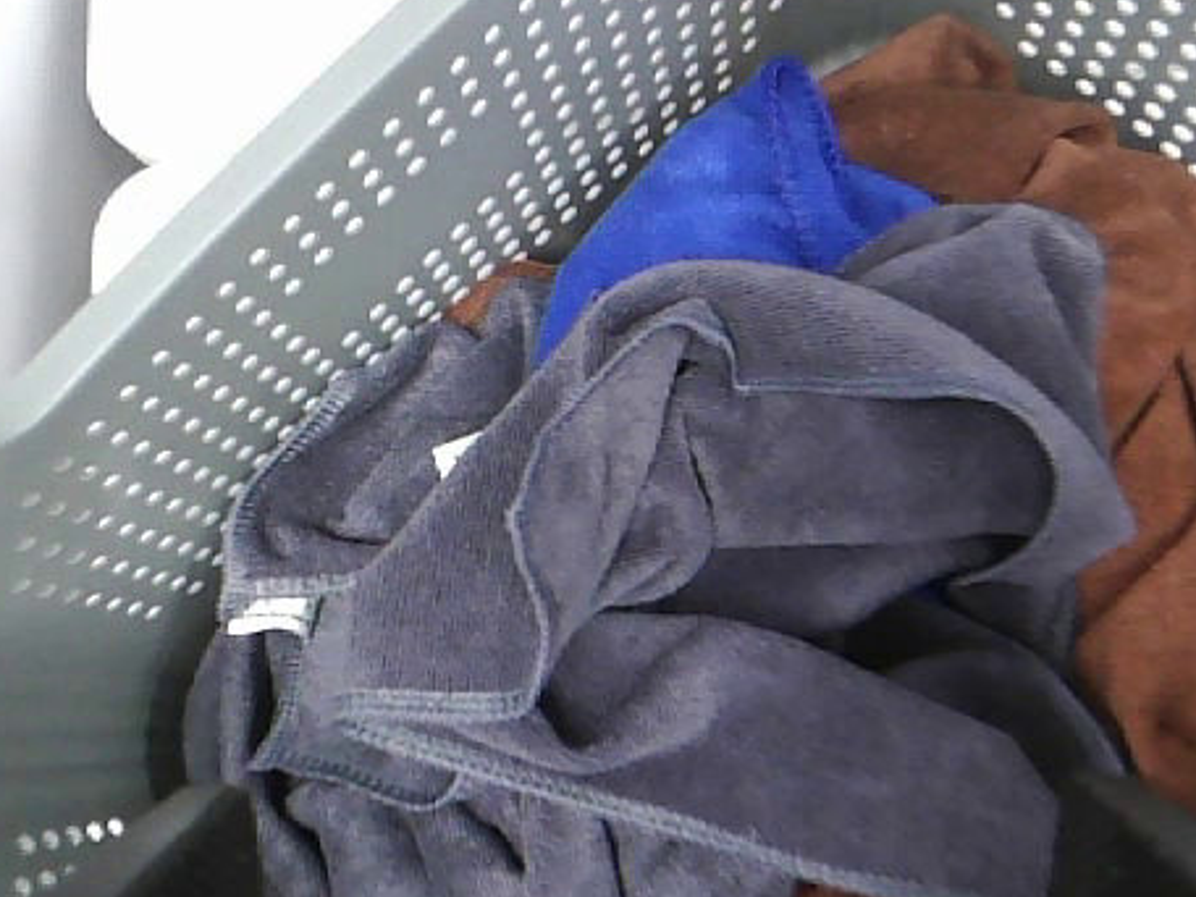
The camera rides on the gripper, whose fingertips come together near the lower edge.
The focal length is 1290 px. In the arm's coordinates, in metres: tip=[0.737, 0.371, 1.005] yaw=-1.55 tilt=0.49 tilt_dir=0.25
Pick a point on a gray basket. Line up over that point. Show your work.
Gray basket: at (17, 544)
Going straight down, the gripper lands at: (729, 758)
Gap right in the picture ≈ -0.156 m
Gap up in the picture ≈ 0.047 m
Picture right, in the arm's axes = (cos(yaw), sin(yaw)) = (cos(-1.55), sin(-1.55)) = (0.021, -1.000)
Picture up, in the arm's axes = (-sin(yaw), cos(yaw)) = (1.000, 0.021)
Move = gap right * picture right + gap up * picture up = -0.156 * (0.021, -1.000) + 0.047 * (1.000, 0.021) = (0.044, 0.157) m
Target = tip + move = (0.737, 0.371) + (0.044, 0.157) = (0.781, 0.528) m
Distance to move = sqrt(0.044^2 + 0.157^2) = 0.163 m
Lined up to begin with (within 0.02 m)? 0.163 >= 0.02, so no
